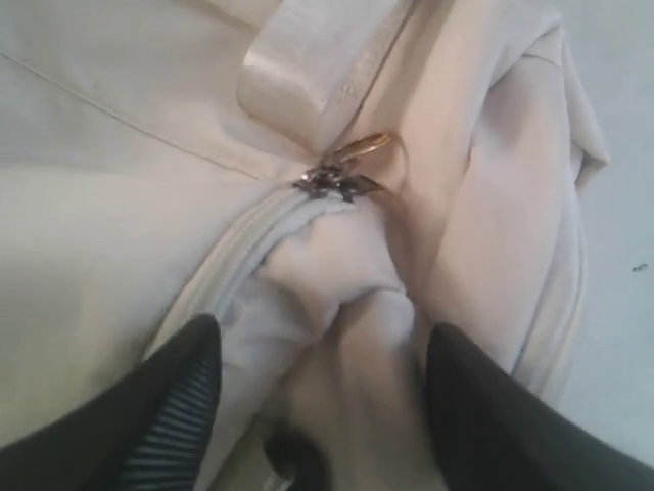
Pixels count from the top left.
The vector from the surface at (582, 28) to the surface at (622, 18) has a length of 0.018 metres.
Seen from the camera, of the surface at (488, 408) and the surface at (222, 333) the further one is the surface at (222, 333).
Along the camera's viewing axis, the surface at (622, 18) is 0.241 metres out.
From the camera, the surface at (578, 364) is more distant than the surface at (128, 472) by 0.196 metres.
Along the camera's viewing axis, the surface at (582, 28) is 0.245 metres out.
